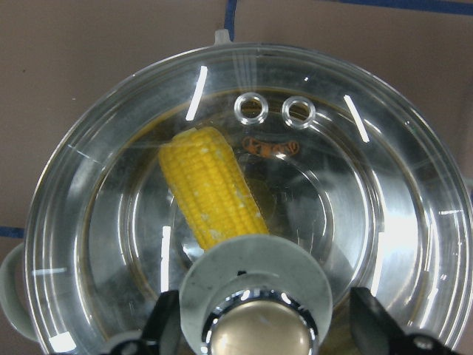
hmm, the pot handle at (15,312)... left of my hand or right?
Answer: left
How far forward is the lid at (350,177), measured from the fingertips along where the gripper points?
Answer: 10.3 centimeters
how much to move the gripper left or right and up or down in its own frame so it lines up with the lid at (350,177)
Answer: 7.2 centimeters right; 4.6 centimeters up
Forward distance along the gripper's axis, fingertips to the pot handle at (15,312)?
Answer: 4.2 centimeters
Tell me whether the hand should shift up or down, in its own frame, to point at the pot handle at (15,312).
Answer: down
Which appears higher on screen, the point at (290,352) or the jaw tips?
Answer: the jaw tips
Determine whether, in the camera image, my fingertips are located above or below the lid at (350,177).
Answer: below
